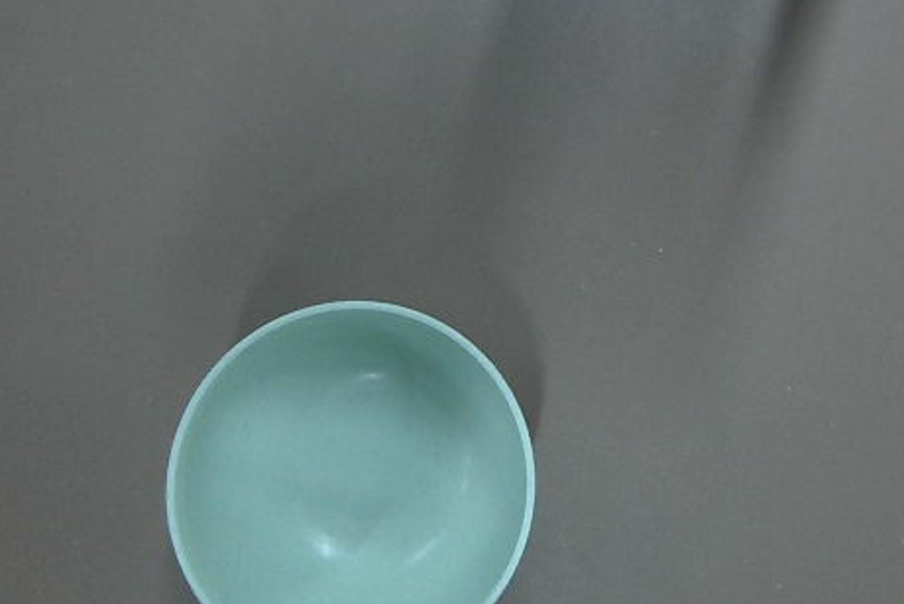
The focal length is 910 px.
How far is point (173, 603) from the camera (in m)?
0.379
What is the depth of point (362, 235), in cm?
39.9
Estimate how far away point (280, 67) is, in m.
0.405
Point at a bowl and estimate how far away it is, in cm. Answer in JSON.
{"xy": [352, 459], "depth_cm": 38.2}
